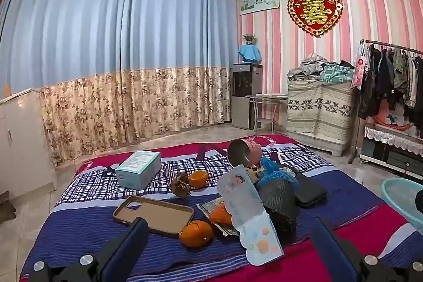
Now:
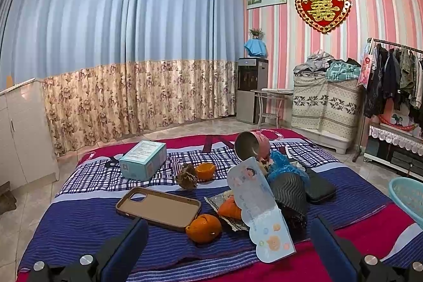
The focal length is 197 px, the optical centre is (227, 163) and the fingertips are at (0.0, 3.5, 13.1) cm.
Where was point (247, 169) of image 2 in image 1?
[235, 177]
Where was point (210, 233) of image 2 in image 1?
[201, 238]
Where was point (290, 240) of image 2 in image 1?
[278, 244]
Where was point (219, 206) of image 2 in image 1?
[210, 213]
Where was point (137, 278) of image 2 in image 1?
out of view
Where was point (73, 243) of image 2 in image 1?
[72, 250]
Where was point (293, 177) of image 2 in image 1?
[281, 182]
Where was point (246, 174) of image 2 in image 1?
[235, 181]
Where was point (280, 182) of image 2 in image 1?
[269, 187]
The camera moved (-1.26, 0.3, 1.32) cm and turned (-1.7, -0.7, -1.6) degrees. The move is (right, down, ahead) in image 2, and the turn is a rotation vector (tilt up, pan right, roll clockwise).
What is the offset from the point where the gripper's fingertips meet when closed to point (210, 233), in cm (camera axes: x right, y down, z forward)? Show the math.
Same point in image 1: (201, 238)
Lens distortion: small
With the camera's turn undone = (201, 238) rotated by (1.7, 0.7, 1.6) degrees = (202, 231)
Parallax in x = 202 - 210 = -8 px, too small to triangulate
Depth by eye: about 25.8 cm
Right of the camera: about -2.4 cm
Down from the camera: about 9.5 cm
Offset = (right, down, depth) - fingertips = (-2.4, 9.5, 25.8) - (0.0, 3.5, 13.1) = (-2.4, 6.0, 12.7) cm
Between the fingers? no
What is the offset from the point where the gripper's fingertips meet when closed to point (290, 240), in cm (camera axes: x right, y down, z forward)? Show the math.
Same point in image 1: (278, 244)
Lens distortion: too large to triangulate
Depth by eye: about 22.5 cm
Right of the camera: about 7.9 cm
Down from the camera: about 9.6 cm
Offset = (right, down, depth) - fingertips = (7.9, 9.6, 22.5) - (0.0, 3.5, 13.1) = (7.9, 6.1, 9.4) cm
Between the fingers? no
